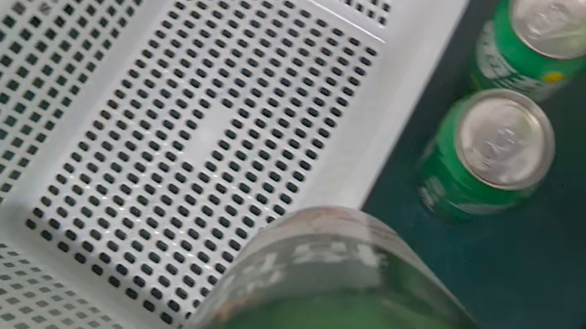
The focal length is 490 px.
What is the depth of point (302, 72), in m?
0.413
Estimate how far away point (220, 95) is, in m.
0.406
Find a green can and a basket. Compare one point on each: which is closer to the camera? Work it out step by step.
Green can: pixel (490, 152), depth: about 28.4 cm
Basket: pixel (171, 81), depth: about 41.0 cm
Depths: 28.4 < 41.0
Closer to the camera: green can
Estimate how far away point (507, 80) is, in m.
0.329
